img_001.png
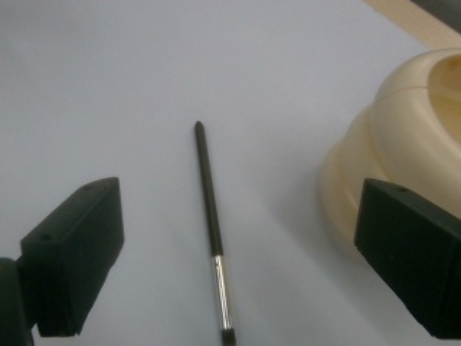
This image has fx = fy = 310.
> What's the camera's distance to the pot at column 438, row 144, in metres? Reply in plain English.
Around 0.135 metres.
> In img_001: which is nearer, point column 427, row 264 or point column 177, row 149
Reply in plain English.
Pretty sure it's point column 427, row 264.
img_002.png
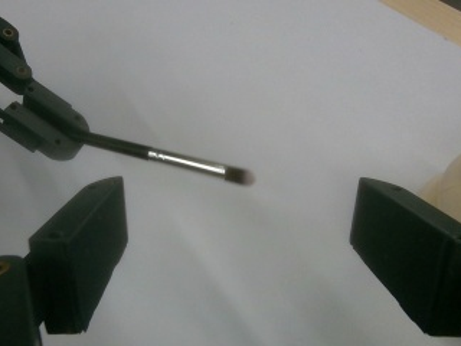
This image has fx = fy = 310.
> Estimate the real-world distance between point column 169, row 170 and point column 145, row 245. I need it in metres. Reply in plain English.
It comes to 0.063 metres.
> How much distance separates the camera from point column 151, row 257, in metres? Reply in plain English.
It's roughly 0.213 metres from the lens.
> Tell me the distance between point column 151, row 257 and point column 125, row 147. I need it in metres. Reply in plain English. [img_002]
I'd say 0.084 metres.
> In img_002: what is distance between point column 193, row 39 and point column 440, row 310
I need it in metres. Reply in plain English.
I get 0.321 metres.
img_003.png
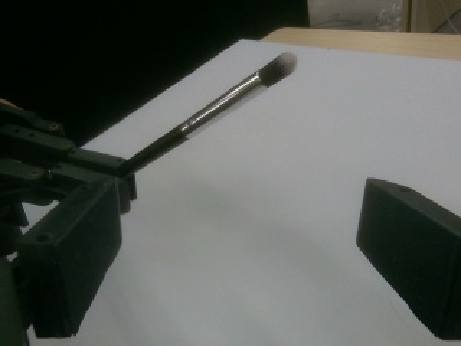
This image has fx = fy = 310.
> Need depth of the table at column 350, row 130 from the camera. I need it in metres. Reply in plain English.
0.320 metres.
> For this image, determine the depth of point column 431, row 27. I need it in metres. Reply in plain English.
Maybe 1.639 metres.
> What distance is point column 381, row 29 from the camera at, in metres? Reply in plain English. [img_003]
Depth: 1.842 metres.
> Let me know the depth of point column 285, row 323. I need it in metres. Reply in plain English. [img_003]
It's about 0.205 metres away.
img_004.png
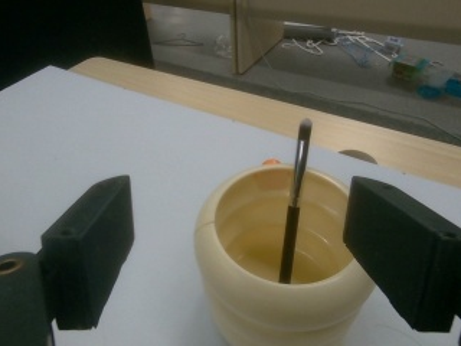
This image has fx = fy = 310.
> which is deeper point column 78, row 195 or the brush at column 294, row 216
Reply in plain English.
Point column 78, row 195 is farther.
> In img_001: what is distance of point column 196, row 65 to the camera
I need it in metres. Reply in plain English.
Its depth is about 0.267 metres.
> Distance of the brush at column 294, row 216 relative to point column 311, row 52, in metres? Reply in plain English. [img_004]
Roughly 2.084 metres in a straight line.
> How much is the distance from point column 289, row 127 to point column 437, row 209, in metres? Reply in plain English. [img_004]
Looks like 0.194 metres.
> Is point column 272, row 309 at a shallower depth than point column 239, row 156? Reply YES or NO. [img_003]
YES.
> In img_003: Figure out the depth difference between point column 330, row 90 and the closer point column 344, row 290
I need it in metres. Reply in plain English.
Around 0.172 metres, I think.
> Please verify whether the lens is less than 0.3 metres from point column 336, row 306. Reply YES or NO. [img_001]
YES.
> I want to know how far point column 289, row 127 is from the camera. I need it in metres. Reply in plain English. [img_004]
Estimated at 0.428 metres.
